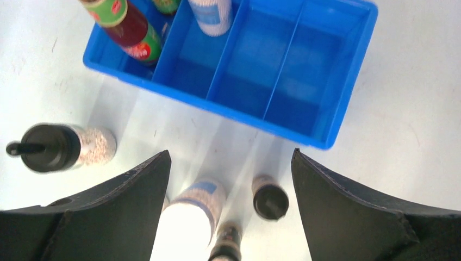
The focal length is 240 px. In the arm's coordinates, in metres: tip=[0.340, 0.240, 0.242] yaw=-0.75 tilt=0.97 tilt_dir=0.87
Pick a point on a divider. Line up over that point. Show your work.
Divider: pixel (239, 19)
Spot straight below the gripper: (241, 152)
Gap right in the picture ≈ -0.001 m
Gap up in the picture ≈ 0.198 m
Picture right, in the arm's axes = (cos(yaw), sin(yaw)) = (cos(-0.75), sin(-0.75)) = (0.732, -0.682)
Picture up, in the arm's axes = (-sin(yaw), cos(yaw)) = (0.682, 0.732)
Move = gap right · picture right + gap up · picture up = -0.001 · (0.732, -0.682) + 0.198 · (0.682, 0.732) = (0.134, 0.146) m
Target = tip + move = (0.340, 0.240) + (0.134, 0.146) = (0.474, 0.386) m
Length of the move = √(0.134² + 0.146²) = 0.198 m
Lined up before moving (within 0.02 m)? 0.198 ≥ 0.02, so no
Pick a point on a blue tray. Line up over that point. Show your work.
Blue tray: pixel (268, 74)
Spot straight below the gripper: (241, 152)
Gap right in the picture ≈ 0.043 m
Gap up in the picture ≈ 0.124 m
Picture right, in the arm's axes = (cos(yaw), sin(yaw)) = (cos(-0.75), sin(-0.75)) = (0.732, -0.682)
Picture up, in the arm's axes = (-sin(yaw), cos(yaw)) = (0.682, 0.732)
Move = gap right · picture right + gap up · picture up = 0.043 · (0.732, -0.682) + 0.124 · (0.682, 0.732) = (0.116, 0.061) m
Target = tip + move = (0.340, 0.240) + (0.116, 0.061) = (0.456, 0.301) m
Length of the move = √(0.116² + 0.061²) = 0.131 m
Lined up before moving (within 0.02 m)? 0.131 ≥ 0.02, so no
